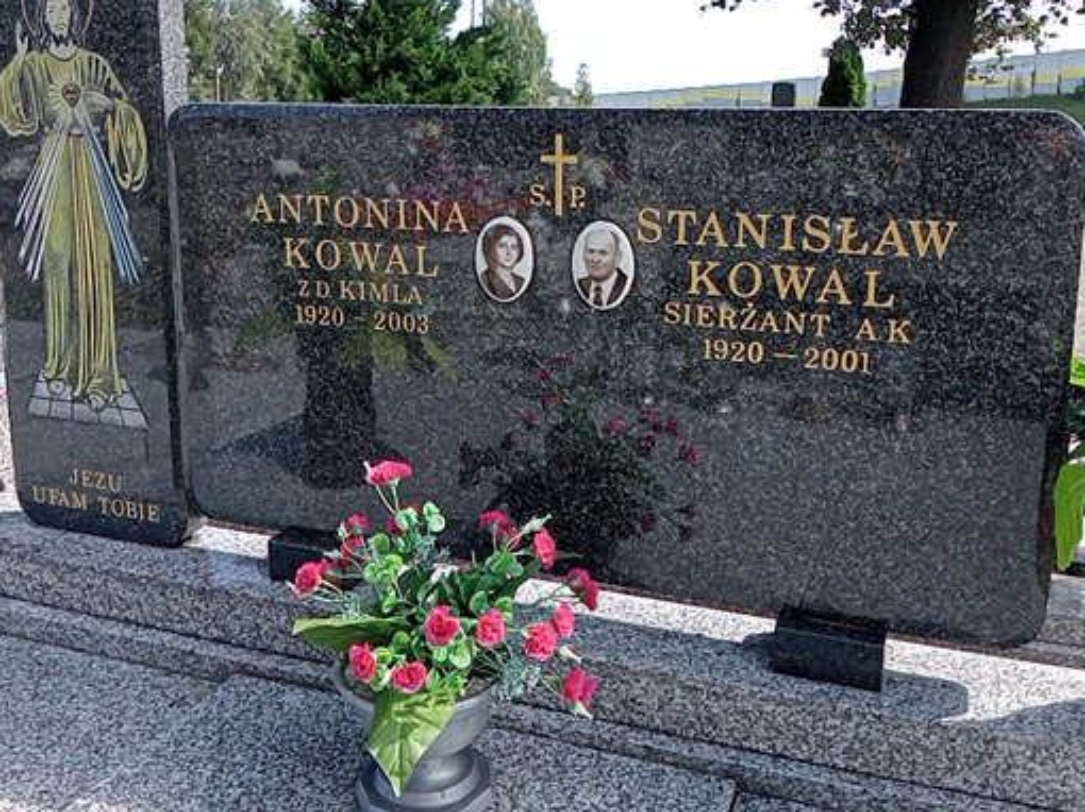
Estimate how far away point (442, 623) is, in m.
1.307
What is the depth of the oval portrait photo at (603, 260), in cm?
154.1
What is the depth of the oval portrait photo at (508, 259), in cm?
159.3
